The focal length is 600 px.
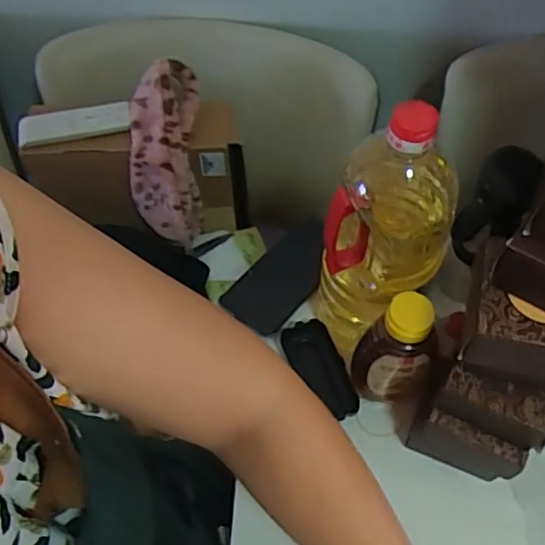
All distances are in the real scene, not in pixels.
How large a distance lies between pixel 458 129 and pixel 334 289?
43.5 cm

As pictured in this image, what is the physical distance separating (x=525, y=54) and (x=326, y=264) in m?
0.439

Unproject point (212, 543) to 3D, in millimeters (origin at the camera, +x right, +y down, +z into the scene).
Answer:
(-56, 256, 559)

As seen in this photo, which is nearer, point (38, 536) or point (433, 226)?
point (38, 536)

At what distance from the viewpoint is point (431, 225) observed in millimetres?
521

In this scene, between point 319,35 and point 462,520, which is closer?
point 462,520

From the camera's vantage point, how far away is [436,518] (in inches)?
22.19

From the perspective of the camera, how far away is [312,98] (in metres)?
0.801

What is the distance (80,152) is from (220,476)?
16.68 inches

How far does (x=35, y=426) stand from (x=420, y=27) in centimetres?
70.2

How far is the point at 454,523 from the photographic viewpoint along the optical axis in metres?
0.558

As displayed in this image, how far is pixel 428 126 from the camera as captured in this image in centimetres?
42.8

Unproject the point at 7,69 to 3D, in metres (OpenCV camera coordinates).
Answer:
(-0.368, -0.281, 0.845)

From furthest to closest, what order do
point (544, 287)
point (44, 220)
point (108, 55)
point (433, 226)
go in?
1. point (108, 55)
2. point (433, 226)
3. point (544, 287)
4. point (44, 220)

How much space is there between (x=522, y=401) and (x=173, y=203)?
1.535 ft

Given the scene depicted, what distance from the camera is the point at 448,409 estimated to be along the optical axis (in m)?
0.515

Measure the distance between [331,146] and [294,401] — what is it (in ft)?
1.692

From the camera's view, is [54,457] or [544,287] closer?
[54,457]

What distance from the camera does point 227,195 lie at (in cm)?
81.0

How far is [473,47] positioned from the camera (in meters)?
0.793

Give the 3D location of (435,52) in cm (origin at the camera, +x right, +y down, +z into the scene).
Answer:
(21.8, -29.4, 81.1)

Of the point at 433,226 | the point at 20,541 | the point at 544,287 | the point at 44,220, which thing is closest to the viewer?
the point at 20,541

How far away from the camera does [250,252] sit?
0.825 metres
